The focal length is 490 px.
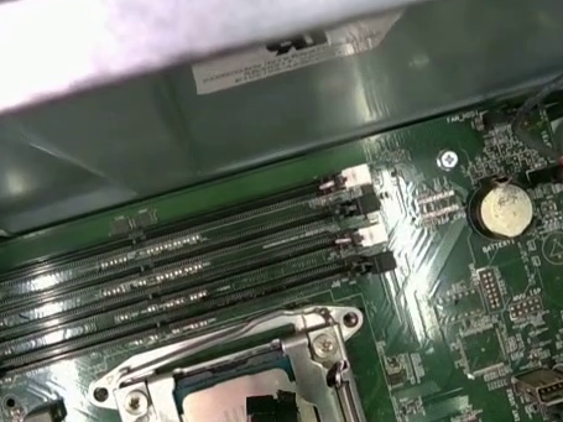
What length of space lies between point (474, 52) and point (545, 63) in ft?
0.193

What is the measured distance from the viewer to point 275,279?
17.8cm

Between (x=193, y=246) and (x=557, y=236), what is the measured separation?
138 millimetres

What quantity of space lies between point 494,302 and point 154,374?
0.129 metres

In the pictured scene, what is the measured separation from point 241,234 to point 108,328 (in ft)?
0.192

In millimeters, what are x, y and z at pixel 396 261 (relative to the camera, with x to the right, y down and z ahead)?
(42, 19, 186)

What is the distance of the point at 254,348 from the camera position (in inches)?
6.82

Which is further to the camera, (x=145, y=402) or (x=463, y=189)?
(x=463, y=189)

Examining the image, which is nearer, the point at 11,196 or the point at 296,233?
the point at 11,196

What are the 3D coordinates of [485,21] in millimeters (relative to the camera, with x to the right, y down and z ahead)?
(36, -33, 89)

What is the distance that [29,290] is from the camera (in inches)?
6.58

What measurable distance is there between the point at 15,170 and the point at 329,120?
0.082m

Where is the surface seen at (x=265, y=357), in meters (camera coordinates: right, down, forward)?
(-0.006, 0.052, 0.173)

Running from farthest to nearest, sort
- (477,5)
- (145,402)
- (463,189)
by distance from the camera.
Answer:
1. (463,189)
2. (145,402)
3. (477,5)

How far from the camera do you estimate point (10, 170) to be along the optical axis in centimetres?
9.9

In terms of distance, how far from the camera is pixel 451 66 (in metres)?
0.115

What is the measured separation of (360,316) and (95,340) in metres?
0.097

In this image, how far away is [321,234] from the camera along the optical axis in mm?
179

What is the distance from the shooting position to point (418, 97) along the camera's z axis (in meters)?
0.144

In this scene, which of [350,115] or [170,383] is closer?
[350,115]

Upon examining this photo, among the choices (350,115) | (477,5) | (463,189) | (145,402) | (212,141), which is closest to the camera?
(477,5)

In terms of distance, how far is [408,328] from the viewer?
185 mm

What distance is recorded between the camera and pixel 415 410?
0.184m
